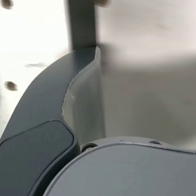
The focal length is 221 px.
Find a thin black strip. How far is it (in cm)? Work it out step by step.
Pixel: (82, 15)
Edges: (68, 17), (95, 17)
Span in the image = 95 - 68 = 27 px
Physical span: about 1.8 cm
Distance = focal length * physical span / span in the image = 221 * 1.8 / 27 = 14.7 cm
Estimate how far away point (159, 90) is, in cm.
16.6
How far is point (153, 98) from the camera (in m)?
0.170
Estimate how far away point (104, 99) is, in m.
0.174
